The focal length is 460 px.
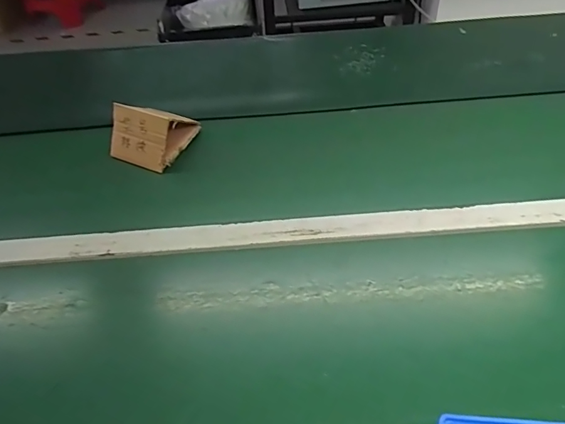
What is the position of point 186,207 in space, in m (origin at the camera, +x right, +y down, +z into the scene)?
(-0.164, -0.008, 0.793)

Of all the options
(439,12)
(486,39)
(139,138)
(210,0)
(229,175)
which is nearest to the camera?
(139,138)

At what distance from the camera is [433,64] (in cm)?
87.9

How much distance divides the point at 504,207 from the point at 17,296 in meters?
0.668

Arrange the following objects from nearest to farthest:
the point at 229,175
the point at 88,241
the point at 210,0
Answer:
the point at 88,241 < the point at 229,175 < the point at 210,0

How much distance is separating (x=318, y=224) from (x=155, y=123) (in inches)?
11.55

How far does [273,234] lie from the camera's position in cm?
58.3

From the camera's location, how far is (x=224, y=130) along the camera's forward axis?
2.433ft

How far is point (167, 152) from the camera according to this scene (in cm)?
69.6

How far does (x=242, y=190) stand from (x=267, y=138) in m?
0.106

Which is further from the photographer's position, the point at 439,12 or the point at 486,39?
the point at 439,12

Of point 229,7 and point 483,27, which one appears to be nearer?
point 483,27

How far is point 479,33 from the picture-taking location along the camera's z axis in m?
0.963

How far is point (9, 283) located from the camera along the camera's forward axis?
0.617 meters

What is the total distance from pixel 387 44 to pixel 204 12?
2.040 metres

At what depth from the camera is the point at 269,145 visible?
79.2 centimetres

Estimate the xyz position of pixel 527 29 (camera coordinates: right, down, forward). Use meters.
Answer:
(0.511, -0.380, 0.968)

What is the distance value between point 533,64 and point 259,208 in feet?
1.868

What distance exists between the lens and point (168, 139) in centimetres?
68.9

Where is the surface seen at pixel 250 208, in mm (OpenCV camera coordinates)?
(-59, -6, 850)

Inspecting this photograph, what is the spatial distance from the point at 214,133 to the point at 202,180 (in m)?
0.084

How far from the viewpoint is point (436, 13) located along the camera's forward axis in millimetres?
2091
